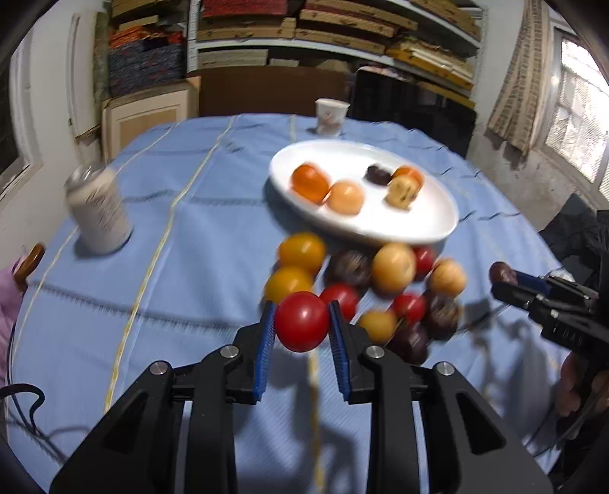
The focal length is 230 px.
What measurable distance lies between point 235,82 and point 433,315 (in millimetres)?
1360

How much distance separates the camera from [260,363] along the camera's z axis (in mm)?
71

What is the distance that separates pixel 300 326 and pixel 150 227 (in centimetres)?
22.3

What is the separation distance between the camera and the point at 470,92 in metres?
1.10

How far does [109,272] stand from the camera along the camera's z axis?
0.18 meters

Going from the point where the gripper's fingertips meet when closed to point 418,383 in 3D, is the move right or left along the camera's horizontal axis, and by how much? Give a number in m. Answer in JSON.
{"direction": "right", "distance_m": 0.039}

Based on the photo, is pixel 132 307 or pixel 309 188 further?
pixel 309 188

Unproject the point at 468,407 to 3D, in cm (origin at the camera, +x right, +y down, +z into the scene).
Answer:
(4.8, 4.5, 4.3)

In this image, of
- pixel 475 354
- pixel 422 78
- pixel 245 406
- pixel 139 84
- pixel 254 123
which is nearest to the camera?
pixel 245 406

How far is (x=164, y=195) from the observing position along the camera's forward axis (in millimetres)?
263

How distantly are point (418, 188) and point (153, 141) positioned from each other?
0.53m

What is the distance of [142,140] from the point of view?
0.41 m

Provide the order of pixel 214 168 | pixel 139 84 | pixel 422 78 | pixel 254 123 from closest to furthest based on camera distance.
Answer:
pixel 214 168 → pixel 254 123 → pixel 139 84 → pixel 422 78

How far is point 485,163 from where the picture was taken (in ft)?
4.09

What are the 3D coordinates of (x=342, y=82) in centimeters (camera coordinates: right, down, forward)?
(23.8, -96.3, 107.3)

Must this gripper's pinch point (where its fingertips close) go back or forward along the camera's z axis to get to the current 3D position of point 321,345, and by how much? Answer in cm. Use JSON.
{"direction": "forward", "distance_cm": 3.1}

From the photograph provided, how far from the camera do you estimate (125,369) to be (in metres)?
0.12

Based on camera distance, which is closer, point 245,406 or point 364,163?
point 245,406

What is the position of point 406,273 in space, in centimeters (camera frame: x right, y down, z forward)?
(9.1, 1.9, 18.6)

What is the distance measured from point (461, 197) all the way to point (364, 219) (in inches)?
9.64

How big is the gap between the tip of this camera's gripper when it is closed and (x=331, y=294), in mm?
43

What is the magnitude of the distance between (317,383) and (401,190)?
0.788 feet

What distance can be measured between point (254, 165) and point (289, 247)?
21.3 centimetres

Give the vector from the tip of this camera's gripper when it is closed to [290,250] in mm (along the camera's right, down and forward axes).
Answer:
(-8, -35, 54)

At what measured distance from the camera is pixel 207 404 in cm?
4.9

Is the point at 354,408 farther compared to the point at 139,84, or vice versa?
the point at 139,84

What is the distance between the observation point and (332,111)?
439 mm
